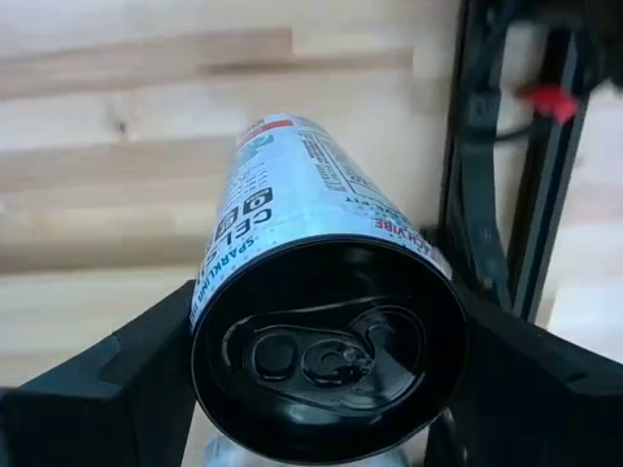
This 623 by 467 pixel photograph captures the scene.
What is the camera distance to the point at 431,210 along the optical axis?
0.313 metres

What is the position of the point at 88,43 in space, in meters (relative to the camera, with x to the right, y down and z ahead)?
(-0.131, -0.112, 0.238)

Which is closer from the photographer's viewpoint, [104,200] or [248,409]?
[248,409]

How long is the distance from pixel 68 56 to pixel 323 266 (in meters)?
0.243

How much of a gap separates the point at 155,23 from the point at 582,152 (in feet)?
0.945

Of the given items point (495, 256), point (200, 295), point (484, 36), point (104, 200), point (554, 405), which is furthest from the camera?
point (104, 200)

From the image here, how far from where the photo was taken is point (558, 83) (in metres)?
0.261

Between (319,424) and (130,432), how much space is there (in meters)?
0.042

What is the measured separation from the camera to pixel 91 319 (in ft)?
0.886

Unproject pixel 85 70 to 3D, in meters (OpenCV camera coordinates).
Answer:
(-0.137, -0.098, 0.245)

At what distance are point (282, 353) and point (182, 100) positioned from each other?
218 mm

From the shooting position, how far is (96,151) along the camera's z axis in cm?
26.8

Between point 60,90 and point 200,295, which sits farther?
point 60,90

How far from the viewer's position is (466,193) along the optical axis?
267mm

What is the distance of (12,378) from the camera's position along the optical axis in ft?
0.940

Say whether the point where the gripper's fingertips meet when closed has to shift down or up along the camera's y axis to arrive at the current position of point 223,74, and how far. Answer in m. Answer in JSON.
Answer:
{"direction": "up", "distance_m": 0.116}

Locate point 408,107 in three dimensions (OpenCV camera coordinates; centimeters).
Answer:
(6.2, -8.1, 27.6)

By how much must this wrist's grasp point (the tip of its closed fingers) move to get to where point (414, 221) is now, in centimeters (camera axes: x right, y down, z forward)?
(7.2, -2.8, 20.6)

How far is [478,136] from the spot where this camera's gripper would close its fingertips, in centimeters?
19.2

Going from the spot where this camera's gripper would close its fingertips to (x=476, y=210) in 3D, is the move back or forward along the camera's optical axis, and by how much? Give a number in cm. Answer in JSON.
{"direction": "forward", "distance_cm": 15.7}

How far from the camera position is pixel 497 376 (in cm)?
7.6

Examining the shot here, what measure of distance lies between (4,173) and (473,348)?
0.305 metres

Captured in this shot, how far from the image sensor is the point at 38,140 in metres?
0.260

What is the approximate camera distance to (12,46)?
0.234m

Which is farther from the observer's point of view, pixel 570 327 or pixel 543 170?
pixel 570 327

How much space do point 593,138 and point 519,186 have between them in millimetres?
54

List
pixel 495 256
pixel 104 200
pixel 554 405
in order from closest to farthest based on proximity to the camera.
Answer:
pixel 554 405 < pixel 495 256 < pixel 104 200
